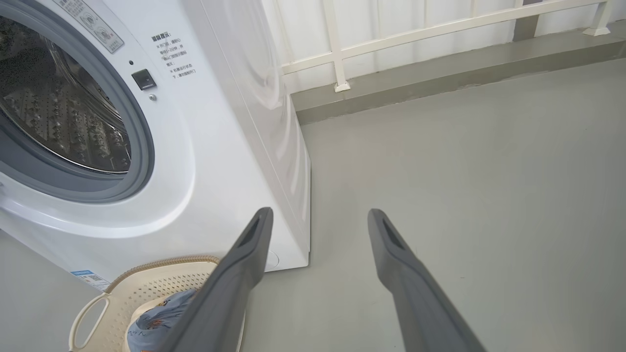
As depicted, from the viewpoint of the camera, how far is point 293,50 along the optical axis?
1.076 meters

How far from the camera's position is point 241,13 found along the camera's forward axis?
1.277 feet

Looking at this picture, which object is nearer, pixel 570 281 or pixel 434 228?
pixel 570 281

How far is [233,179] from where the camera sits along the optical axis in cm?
37.1

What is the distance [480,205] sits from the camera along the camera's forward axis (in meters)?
0.552

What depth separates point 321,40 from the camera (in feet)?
3.435

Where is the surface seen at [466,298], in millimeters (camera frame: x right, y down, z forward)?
(269, 214, 417)

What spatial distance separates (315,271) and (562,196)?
0.565m

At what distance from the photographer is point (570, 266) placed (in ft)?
1.333

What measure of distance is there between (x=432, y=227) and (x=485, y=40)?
106.7 cm

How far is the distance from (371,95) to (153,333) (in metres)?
1.034

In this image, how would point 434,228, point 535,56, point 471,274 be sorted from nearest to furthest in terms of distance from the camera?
point 471,274, point 434,228, point 535,56

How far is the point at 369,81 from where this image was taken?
113.9cm

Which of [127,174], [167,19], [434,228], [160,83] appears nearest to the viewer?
[167,19]

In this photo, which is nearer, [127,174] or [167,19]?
[167,19]

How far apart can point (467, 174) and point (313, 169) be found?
0.451 meters

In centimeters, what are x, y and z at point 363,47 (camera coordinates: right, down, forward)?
(22.6, -57.1, 106.4)

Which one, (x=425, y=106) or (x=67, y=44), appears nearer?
(x=67, y=44)

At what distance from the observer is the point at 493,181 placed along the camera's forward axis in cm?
59.5

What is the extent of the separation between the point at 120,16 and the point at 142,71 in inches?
2.40

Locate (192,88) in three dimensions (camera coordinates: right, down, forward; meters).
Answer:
(-0.142, -0.105, 0.285)

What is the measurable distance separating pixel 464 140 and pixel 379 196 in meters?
0.345

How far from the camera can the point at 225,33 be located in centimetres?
31.8
